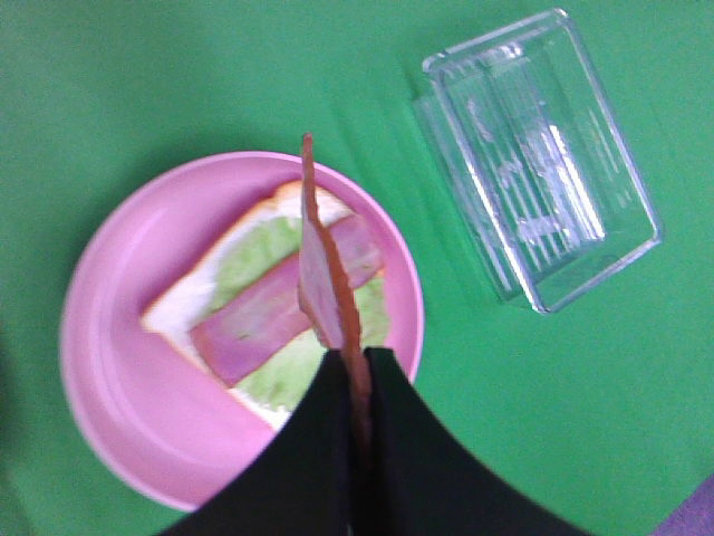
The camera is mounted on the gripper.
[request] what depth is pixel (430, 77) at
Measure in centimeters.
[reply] Around 37.8 cm.
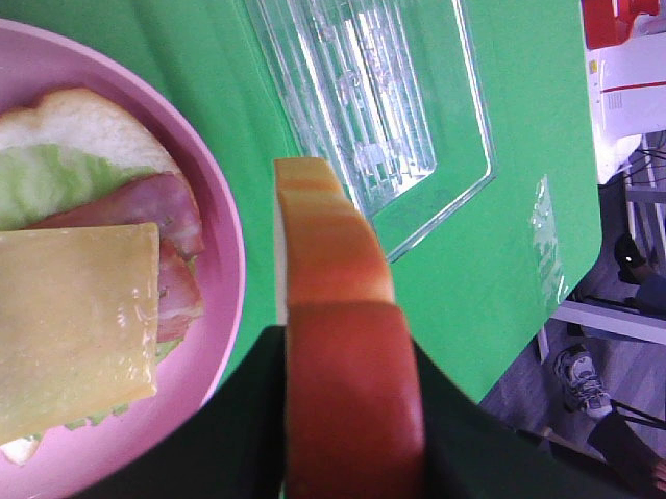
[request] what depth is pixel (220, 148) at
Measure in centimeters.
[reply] Around 28.0 cm.
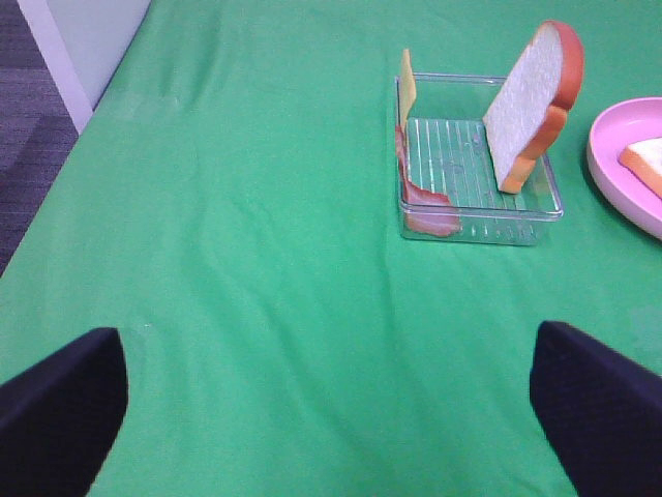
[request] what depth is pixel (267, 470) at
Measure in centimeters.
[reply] Around 33.6 cm.
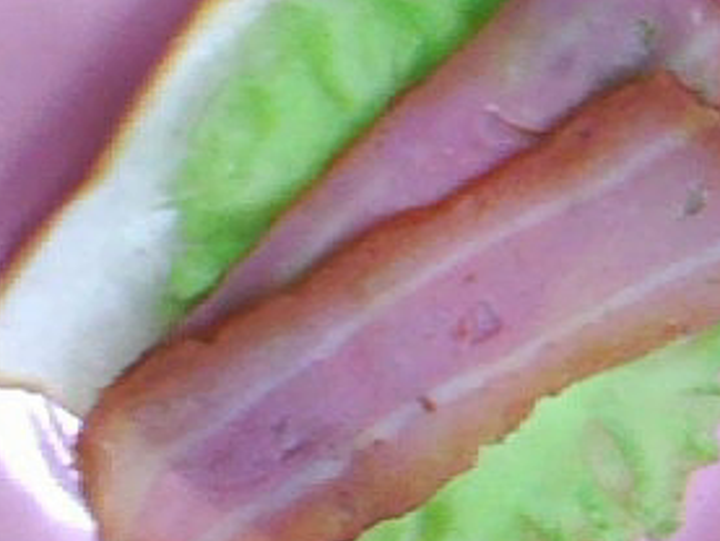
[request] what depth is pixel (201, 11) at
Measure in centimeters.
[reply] Around 21.7 cm.
